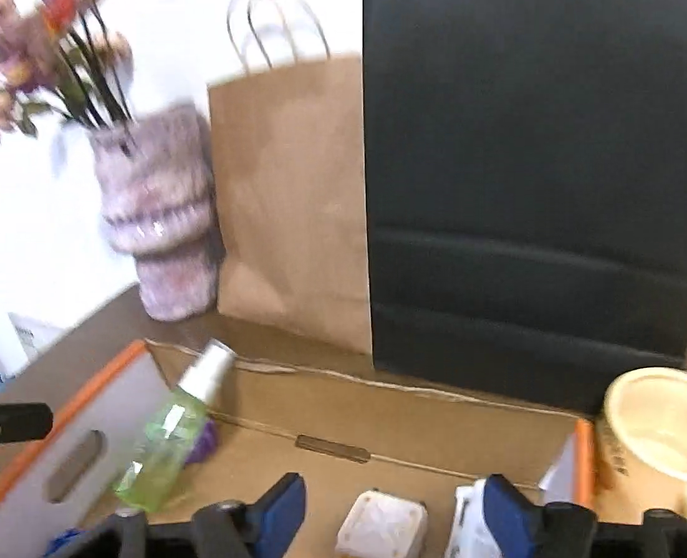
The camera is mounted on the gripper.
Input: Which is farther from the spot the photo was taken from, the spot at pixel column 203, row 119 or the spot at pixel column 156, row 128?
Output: the spot at pixel column 203, row 119
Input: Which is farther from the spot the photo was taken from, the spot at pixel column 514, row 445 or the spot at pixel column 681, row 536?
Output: the spot at pixel column 514, row 445
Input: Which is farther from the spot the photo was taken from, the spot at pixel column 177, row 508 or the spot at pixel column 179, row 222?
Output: the spot at pixel column 179, row 222
